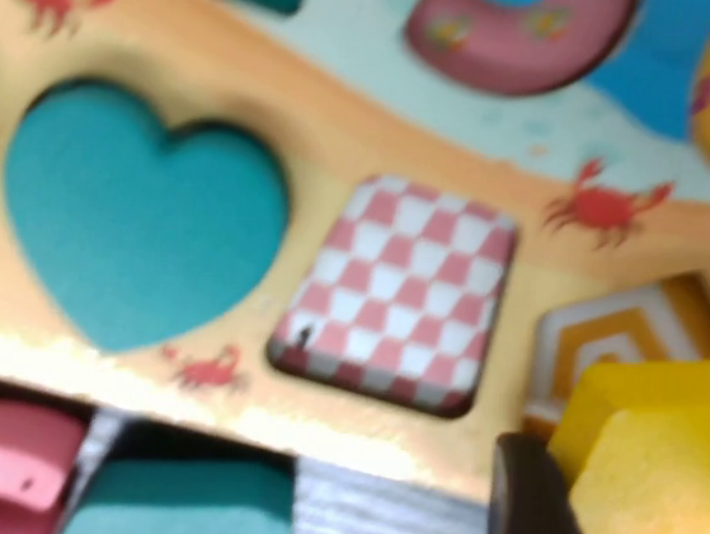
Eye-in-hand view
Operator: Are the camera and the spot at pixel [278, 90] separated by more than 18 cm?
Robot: Nope.
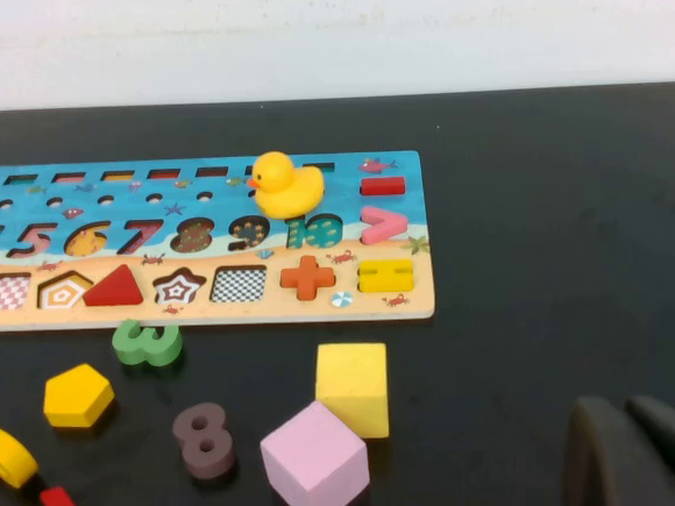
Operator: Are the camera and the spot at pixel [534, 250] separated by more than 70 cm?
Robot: Nope.
